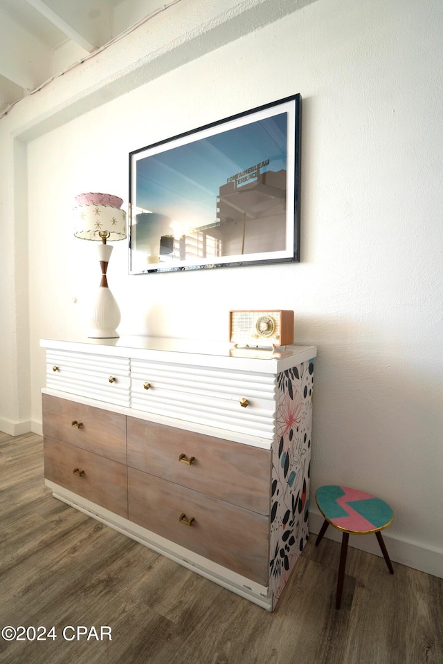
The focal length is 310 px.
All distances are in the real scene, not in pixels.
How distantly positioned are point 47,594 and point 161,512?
475mm

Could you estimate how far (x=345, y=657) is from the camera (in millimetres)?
940

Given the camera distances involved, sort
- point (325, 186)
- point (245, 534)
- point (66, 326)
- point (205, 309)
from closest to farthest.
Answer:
point (245, 534)
point (325, 186)
point (205, 309)
point (66, 326)

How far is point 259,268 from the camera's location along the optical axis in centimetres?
160

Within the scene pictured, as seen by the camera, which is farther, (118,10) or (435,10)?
(118,10)

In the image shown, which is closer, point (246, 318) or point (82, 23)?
point (246, 318)

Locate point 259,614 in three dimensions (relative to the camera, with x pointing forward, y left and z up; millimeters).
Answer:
(1072, -133, -982)

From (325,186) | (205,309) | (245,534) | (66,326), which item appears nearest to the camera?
(245,534)

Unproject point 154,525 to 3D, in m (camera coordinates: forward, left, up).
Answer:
(1.33, 0.29, -0.83)

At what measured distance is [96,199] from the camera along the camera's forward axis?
5.67ft

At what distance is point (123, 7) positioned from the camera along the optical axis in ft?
6.63

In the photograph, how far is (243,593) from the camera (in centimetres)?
113

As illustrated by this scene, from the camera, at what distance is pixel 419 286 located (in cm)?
125

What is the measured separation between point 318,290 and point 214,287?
0.58 meters

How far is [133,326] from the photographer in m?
2.11

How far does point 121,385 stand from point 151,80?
1918 millimetres

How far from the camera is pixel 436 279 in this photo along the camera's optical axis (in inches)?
47.9

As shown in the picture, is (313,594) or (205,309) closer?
(313,594)

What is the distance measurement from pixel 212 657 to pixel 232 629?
4.1 inches

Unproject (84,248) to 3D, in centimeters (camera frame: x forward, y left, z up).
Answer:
(240, 107, 65)

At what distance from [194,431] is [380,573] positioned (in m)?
0.96

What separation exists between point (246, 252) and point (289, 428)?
3.00 feet

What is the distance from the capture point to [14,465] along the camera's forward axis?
2.15m
